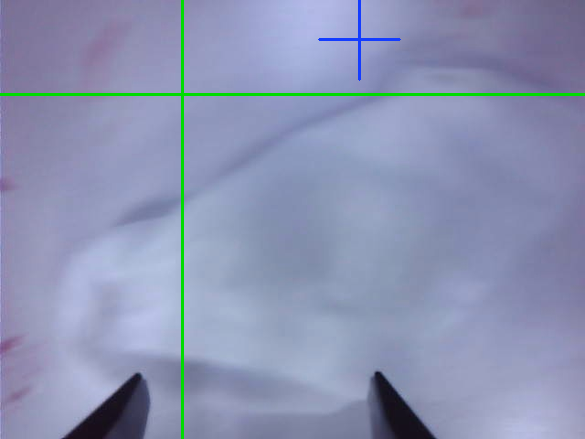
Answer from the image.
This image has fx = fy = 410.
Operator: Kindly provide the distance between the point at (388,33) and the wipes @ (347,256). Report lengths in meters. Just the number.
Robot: 0.068
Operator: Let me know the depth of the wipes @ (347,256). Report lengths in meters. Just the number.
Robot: 0.136
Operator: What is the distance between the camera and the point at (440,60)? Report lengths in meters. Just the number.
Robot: 0.120
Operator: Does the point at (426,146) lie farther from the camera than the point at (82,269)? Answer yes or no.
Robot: no
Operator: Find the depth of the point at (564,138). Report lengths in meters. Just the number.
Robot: 0.122
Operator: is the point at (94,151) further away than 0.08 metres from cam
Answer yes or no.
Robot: yes
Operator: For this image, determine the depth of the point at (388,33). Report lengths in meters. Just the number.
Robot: 0.120
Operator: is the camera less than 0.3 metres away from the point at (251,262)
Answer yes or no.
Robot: yes
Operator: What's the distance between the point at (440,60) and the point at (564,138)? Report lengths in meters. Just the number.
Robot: 0.043
